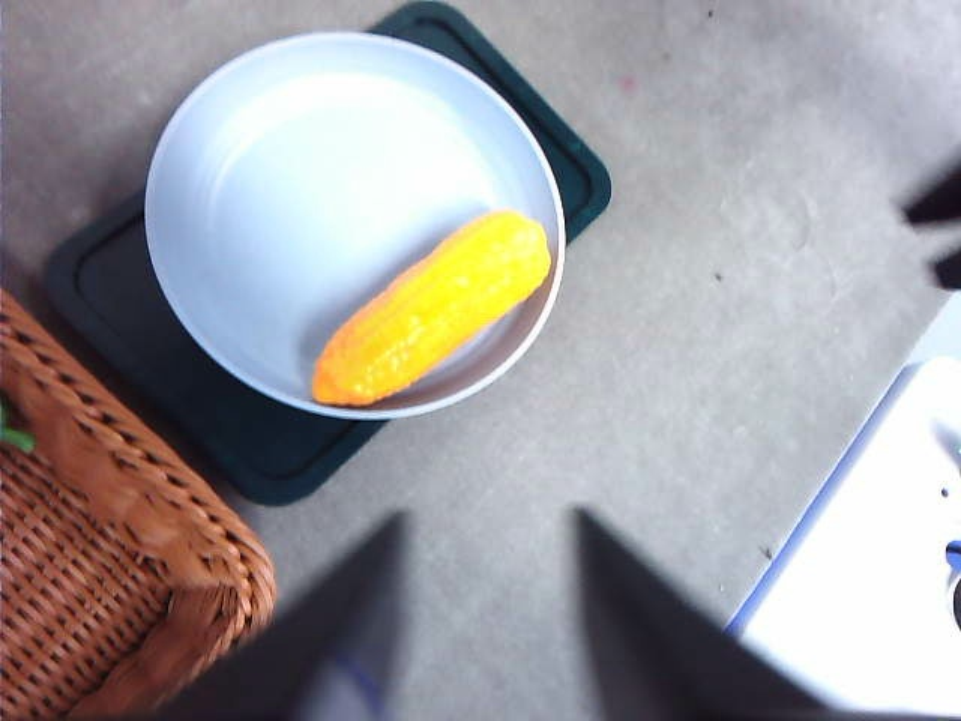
Question: how long is the corn located at (433, 308)
Answer: 13.7 cm.

Question: How wide must the gripper open to fit around the corn located at (433, 308)?
Answer: 4.5 cm.

Question: the depth at the plate located at (272, 181)?
Answer: 35.7 cm.

